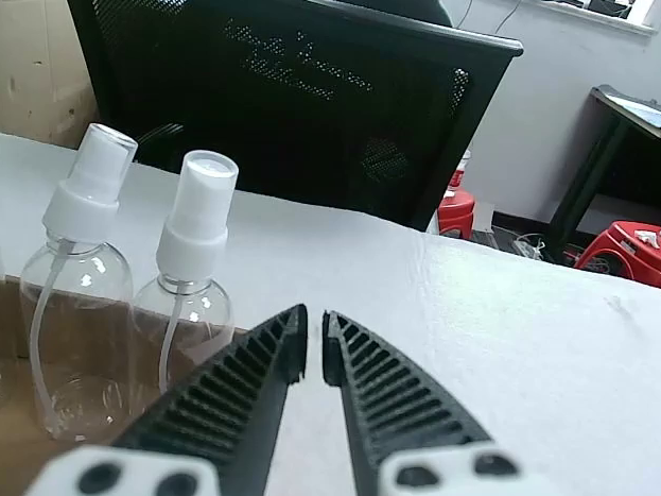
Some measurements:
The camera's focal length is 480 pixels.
the spot at 369,167 camera range (centimeters)	60.2
measured depth of the spot at 303,434 (centimeters)	27.0
true distance the spot at 369,167 to the spot at 228,52 (centimeters)	21.0
